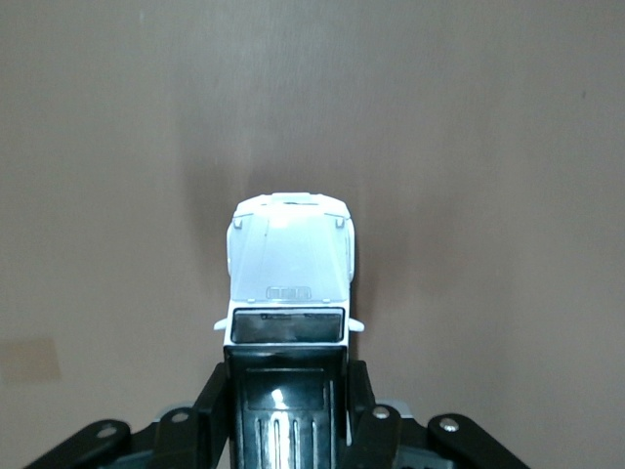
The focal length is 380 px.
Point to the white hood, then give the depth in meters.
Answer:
(289, 260), 0.138 meters

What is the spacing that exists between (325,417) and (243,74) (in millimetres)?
142

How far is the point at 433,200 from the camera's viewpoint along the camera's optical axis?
172mm

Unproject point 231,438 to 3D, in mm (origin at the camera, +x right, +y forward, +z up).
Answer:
(-29, 128, -68)

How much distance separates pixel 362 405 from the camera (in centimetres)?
12.3

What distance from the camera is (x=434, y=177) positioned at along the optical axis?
0.17 m

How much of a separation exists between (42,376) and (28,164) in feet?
0.34

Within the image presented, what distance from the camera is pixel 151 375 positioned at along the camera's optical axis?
186 mm

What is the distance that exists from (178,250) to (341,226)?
0.08 m

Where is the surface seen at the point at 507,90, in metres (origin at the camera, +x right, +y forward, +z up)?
(0.084, 0.165, 0.065)

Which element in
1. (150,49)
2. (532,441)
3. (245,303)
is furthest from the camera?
(532,441)

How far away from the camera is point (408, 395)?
7.31 inches

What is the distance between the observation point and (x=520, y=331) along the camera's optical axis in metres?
0.18

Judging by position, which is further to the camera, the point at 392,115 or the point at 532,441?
the point at 532,441

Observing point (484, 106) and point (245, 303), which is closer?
point (245, 303)

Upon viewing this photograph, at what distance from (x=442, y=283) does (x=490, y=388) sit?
2.32 inches

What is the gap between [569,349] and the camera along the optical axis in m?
0.18

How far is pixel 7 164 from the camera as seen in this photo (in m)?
0.17
